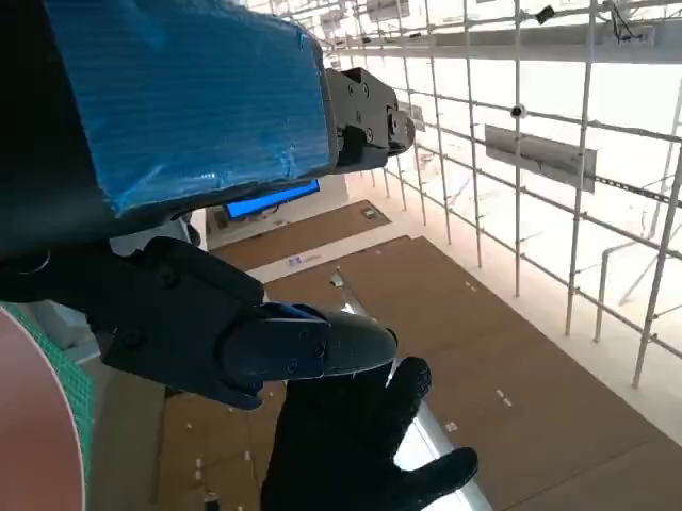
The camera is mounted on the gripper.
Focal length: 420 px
Prompt: Tell which is farther away: the surface at (38, 394) or the surface at (83, 402).
Options: the surface at (83, 402) | the surface at (38, 394)
Response: the surface at (83, 402)

Prompt: Give the 3D distance separating the surface at (54, 475) and the surface at (83, 402).
Options: 10 in | 6 in
Response: 10 in

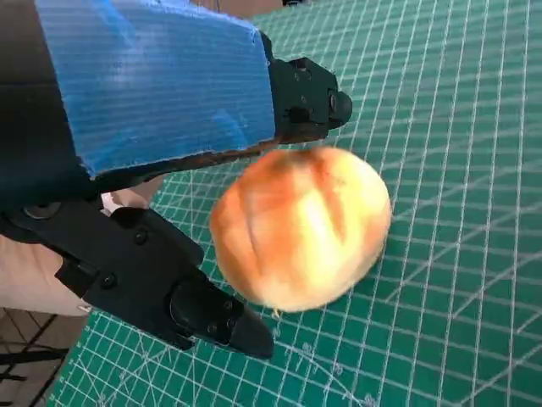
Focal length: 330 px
Prompt: Tell which is farther away: the surface at (442, 360) or the surface at (168, 115).
Options: the surface at (442, 360) | the surface at (168, 115)
Response: the surface at (442, 360)

Prompt: Give the 3D distance separating the surface at (116, 370) and the surface at (279, 173).
Options: 3 in | 6 in
Response: 6 in

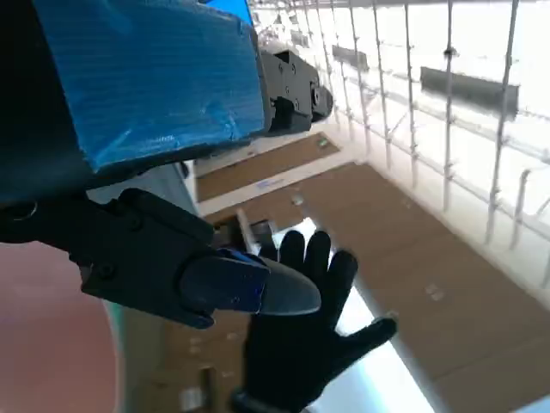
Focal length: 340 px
Prompt: Tell which is farther away: the surface at (496, 200) or the surface at (57, 276).
Options: the surface at (57, 276) | the surface at (496, 200)
Response: the surface at (496, 200)

Prompt: Give the 3D distance separating the surface at (78, 376) and the surface at (48, 311).
Options: 3 in | 1 in
Response: 3 in

